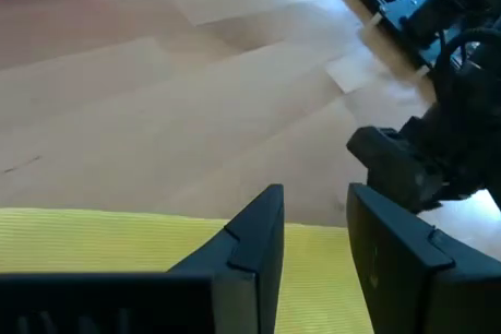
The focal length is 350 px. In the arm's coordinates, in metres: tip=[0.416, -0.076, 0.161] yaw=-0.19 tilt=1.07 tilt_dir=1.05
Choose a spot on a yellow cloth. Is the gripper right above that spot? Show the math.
Yellow cloth: at (2, 240)
Spot straight below the gripper: (162, 300)
Gap right in the image ≈ -0.096 m
Gap up in the image ≈ 0.022 m
Image right, in the arm's axes = (cos(yaw), sin(yaw)) = (cos(-0.19), sin(-0.19)) = (0.982, -0.189)
Image up, in the arm's axes = (-sin(yaw), cos(yaw)) = (0.189, 0.982)
Move = gap right × image right + gap up × image up = -0.096 × (0.982, -0.189) + 0.022 × (0.189, 0.982) = (-0.090, 0.040) m
Target = tip + move = (0.416, -0.076) + (-0.090, 0.040) = (0.326, -0.036) m
Distance to move = √((-0.090)² + 0.040²) = 0.098 m
Lined up (within 0.02 m)? 0.098 ≥ 0.02, so no
